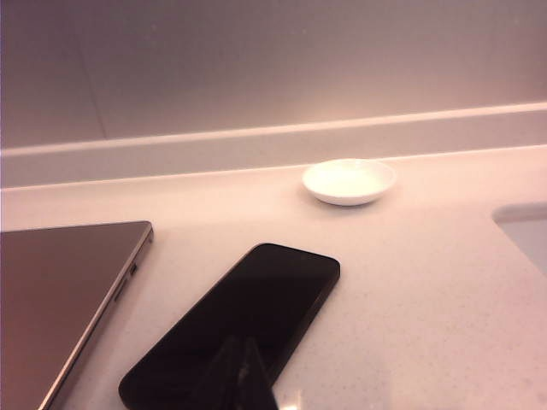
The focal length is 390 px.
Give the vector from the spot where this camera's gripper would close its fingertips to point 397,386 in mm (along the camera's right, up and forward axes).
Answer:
(75, -66, 124)

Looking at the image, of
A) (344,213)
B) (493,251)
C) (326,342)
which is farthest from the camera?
(344,213)

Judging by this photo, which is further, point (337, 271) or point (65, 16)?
point (65, 16)

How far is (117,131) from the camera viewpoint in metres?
0.522

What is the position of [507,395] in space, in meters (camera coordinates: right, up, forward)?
(0.122, -0.103, 0.208)

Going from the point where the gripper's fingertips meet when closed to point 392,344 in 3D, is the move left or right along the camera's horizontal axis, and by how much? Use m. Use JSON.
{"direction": "right", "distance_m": 0.081}

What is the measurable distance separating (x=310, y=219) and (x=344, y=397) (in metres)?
0.201

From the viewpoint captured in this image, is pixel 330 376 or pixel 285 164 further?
pixel 285 164

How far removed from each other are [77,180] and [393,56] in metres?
0.449

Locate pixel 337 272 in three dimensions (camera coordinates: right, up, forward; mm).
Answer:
(45, -53, 297)

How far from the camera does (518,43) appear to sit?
46.9cm

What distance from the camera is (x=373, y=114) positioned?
511mm

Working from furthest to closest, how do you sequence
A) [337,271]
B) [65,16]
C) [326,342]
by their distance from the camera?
[65,16] > [337,271] > [326,342]

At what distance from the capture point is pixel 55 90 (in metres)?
0.498

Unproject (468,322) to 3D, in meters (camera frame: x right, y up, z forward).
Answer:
(0.125, -0.078, 0.256)

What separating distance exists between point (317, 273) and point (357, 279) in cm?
3.3

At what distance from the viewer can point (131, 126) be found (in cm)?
52.0

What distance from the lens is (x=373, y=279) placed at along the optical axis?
11.93 inches

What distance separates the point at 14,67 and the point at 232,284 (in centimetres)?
41.9

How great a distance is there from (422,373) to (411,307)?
0.055m

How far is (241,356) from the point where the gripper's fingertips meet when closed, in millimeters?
149

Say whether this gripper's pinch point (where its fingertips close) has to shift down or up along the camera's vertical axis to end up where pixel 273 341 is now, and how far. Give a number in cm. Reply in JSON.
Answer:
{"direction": "down", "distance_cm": 4.9}

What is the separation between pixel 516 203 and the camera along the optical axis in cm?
38.8

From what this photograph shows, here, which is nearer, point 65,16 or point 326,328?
point 326,328

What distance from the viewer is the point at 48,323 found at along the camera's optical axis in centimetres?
25.8

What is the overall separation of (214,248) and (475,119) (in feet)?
1.208

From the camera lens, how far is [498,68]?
484mm
